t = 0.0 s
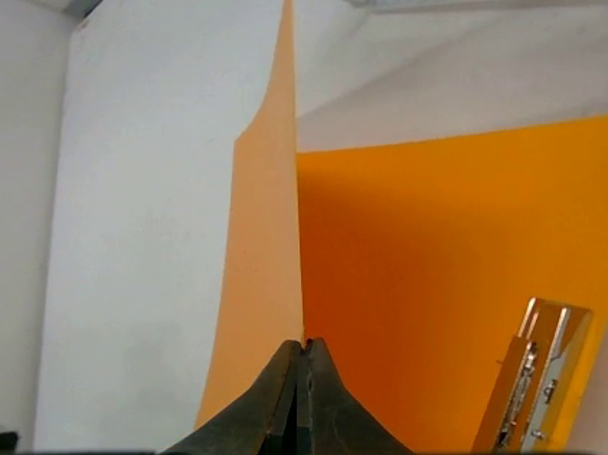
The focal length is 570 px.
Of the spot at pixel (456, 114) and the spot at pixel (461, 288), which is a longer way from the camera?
spot at pixel (456, 114)
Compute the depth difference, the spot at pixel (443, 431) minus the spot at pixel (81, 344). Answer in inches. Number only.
-15.4
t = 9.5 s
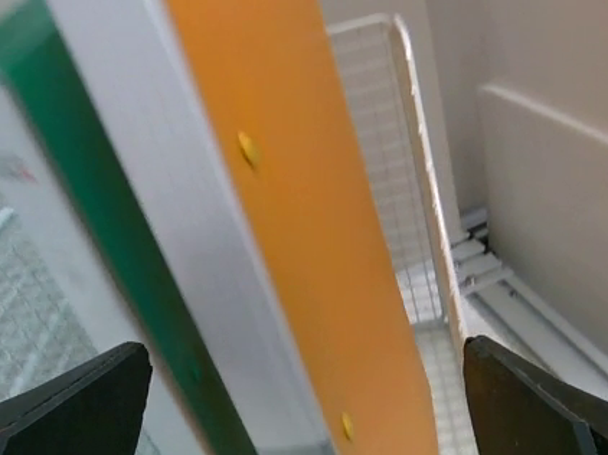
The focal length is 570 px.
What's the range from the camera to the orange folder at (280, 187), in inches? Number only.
5.9
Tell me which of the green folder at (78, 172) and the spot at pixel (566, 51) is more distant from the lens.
spot at pixel (566, 51)
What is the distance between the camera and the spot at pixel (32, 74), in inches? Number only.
4.9
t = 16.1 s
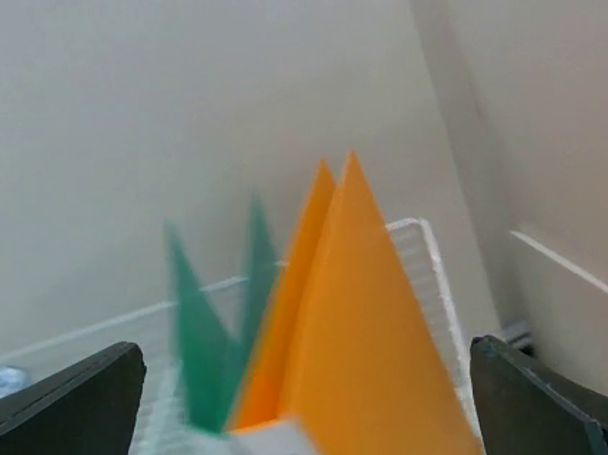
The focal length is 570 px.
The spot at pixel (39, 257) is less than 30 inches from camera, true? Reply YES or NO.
YES.
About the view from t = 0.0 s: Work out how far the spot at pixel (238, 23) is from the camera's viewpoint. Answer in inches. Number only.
20.5
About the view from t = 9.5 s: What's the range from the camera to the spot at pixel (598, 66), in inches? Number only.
14.2
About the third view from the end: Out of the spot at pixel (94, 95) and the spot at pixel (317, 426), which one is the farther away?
spot at pixel (94, 95)
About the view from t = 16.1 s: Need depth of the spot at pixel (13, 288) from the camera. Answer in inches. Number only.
19.0
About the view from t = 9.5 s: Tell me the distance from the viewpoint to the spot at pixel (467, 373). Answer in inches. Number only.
5.6
